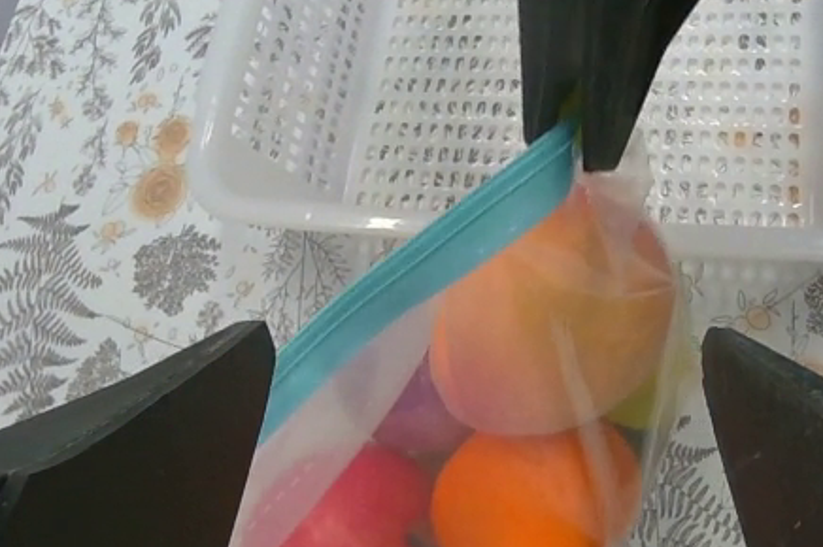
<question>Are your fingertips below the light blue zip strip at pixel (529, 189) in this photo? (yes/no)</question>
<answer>yes</answer>
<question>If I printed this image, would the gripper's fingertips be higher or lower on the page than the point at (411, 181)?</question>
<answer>lower</answer>
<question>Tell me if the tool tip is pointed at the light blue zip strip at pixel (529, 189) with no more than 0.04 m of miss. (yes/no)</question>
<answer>yes</answer>
